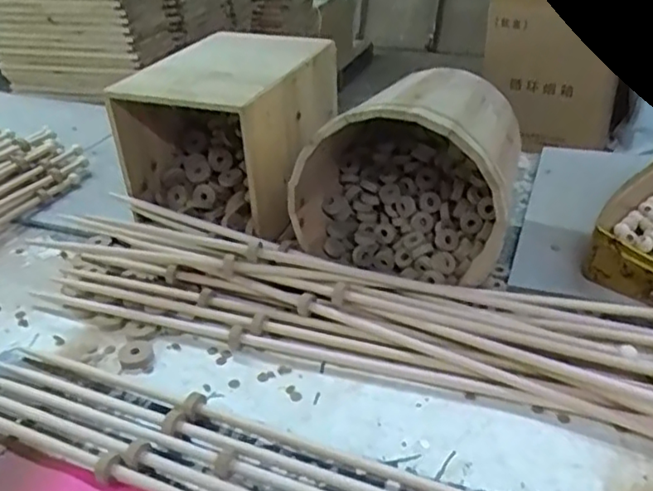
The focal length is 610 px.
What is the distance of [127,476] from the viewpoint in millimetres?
507

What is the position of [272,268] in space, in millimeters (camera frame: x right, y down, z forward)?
(-59, 25, 657)

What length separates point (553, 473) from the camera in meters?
0.498

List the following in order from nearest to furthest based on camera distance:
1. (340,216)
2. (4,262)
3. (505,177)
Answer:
(505,177), (340,216), (4,262)

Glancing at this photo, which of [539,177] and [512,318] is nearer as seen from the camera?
[512,318]

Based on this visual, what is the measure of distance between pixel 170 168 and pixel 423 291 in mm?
428

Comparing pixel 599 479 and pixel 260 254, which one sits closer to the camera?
pixel 599 479

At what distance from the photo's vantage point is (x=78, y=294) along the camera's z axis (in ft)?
2.400

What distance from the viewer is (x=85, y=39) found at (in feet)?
4.334

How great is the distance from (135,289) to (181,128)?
9.07 inches

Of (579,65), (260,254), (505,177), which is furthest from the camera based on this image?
(579,65)

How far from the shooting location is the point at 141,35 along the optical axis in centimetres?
129.2

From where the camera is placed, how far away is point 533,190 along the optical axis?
0.862 m

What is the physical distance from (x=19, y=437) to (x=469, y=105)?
54.5 cm

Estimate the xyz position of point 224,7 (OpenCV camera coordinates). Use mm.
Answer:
(-250, -587, 1499)

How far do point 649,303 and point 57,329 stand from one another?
648 mm

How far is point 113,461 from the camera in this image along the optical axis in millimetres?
509

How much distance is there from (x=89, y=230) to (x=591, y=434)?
25.46 inches

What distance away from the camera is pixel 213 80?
0.757m

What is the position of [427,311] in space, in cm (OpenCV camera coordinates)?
(10.4, 6.8, 63.1)

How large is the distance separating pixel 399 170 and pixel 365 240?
0.093 m

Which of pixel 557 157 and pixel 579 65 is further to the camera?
pixel 579 65

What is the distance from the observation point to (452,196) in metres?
0.700
